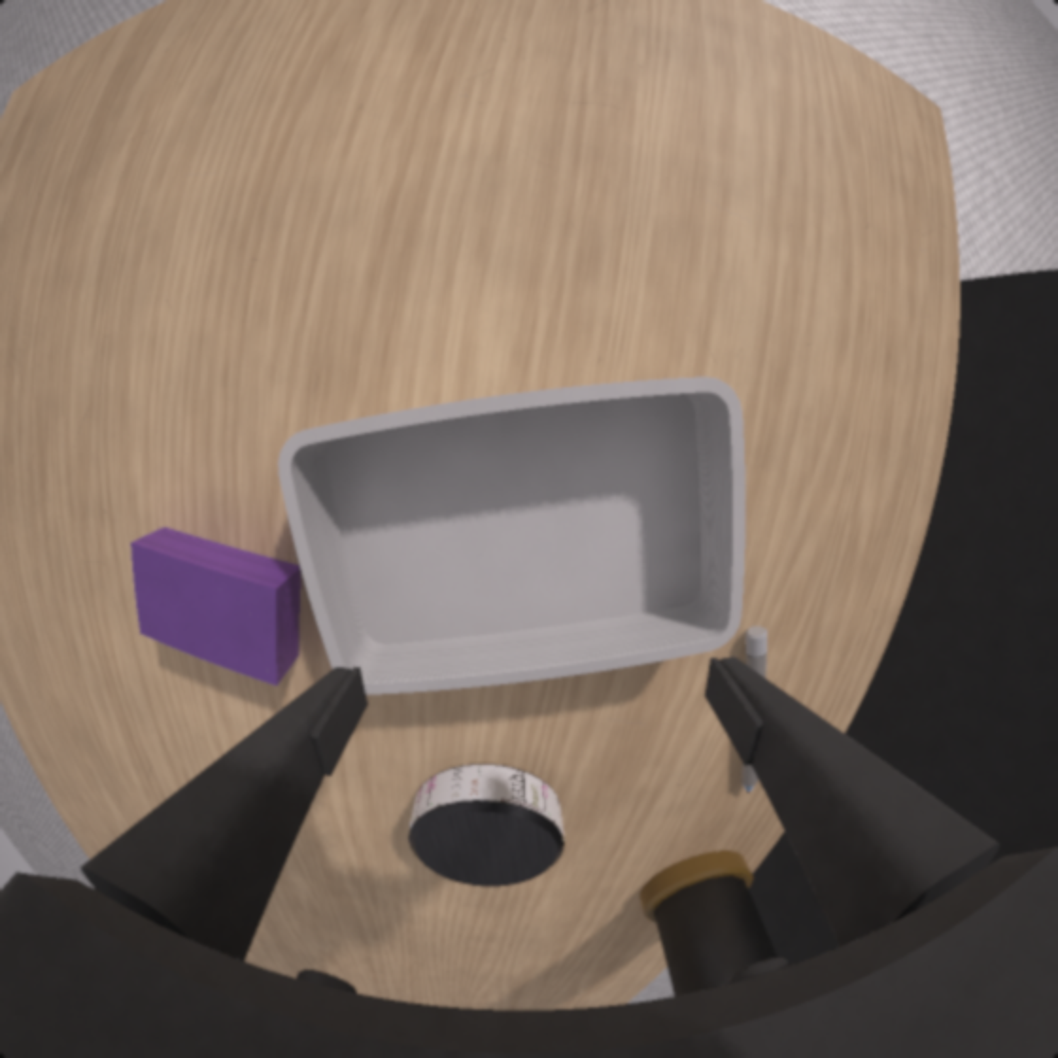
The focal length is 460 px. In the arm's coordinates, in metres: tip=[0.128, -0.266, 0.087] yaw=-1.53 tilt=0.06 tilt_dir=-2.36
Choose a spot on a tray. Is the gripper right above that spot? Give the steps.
Tray: pixel (524, 533)
Where the gripper would land: (524, 560)
Gap right in the picture: about 0.000 m
Gap up in the picture: about 0.012 m
Picture right, in the arm's axes = (cos(yaw), sin(yaw)) = (cos(-1.53), sin(-1.53)) = (0.041, -0.999)
Picture up, in the arm's axes = (-sin(yaw), cos(yaw)) = (0.999, 0.041)
Move = gap right * picture right + gap up * picture up = 0.000 * (0.041, -0.999) + 0.012 * (0.999, 0.041) = (0.012, 0.000) m
New position = tip + move = (0.128, -0.266) + (0.012, 0.000) = (0.140, -0.266) m
Distance to move = sqrt(0.012^2 + 0.000^2) = 0.012 m
Lined up (within 0.02 m)? 0.012 < 0.02, so yes
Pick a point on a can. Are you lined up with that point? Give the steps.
Can: pixel (486, 826)
Where the gripper would land: (524, 560)
Gap right in the picture: about -0.024 m
Gap up in the picture: about -0.130 m
Picture right, in the arm's axes = (cos(yaw), sin(yaw)) = (cos(-1.53), sin(-1.53)) = (0.041, -0.999)
Picture up, in the arm's axes = (-sin(yaw), cos(yaw)) = (0.999, 0.041)
Move = gap right * picture right + gap up * picture up = -0.024 * (0.041, -0.999) + (-0.130) * (0.999, 0.041) = (-0.131, 0.019) m
New position = tip + move = (0.128, -0.266) + (-0.131, 0.019) = (-0.003, -0.247) m
Distance to move = sqrt((-0.131)^2 + 0.019^2) = 0.132 m
Lined up (within 0.02 m)? 0.132 >= 0.02, so no
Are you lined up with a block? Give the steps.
Block: pixel (218, 603)
Where the gripper would land: (524, 560)
Gap right in the picture: about -0.134 m
Gap up in the picture: about -0.008 m
Picture right, in the arm's axes = (cos(yaw), sin(yaw)) = (cos(-1.53), sin(-1.53)) = (0.041, -0.999)
Picture up, in the arm's axes = (-sin(yaw), cos(yaw)) = (0.999, 0.041)
Move = gap right * picture right + gap up * picture up = -0.134 * (0.041, -0.999) + (-0.008) * (0.999, 0.041) = (-0.013, 0.134) m
New position = tip + move = (0.128, -0.266) + (-0.013, 0.134) = (0.115, -0.132) m
Distance to move = sqrt((-0.013)^2 + 0.134^2) = 0.135 m
Lined up (within 0.02 m)? 0.135 >= 0.02, so no
